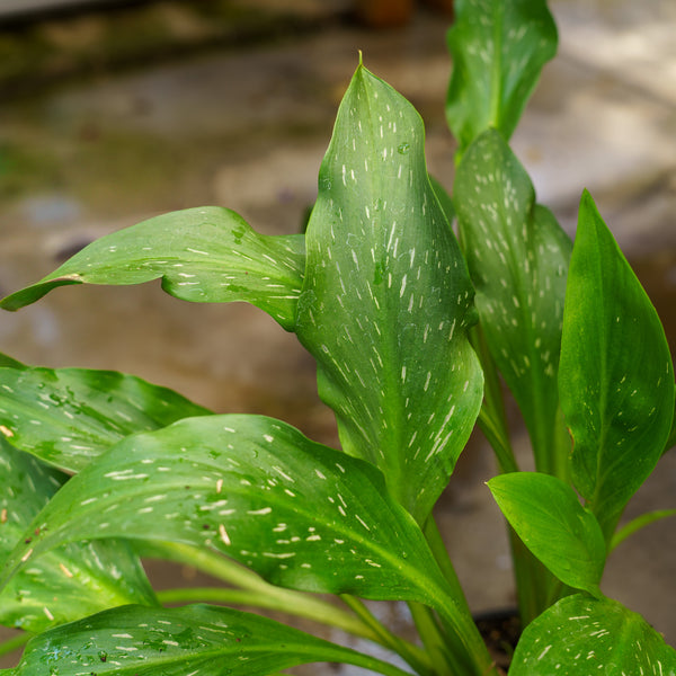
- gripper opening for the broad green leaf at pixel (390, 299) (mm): 62
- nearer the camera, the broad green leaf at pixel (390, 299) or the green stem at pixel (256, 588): broad green leaf
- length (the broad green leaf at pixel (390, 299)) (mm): 164
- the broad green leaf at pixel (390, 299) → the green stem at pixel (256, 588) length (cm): 17.7
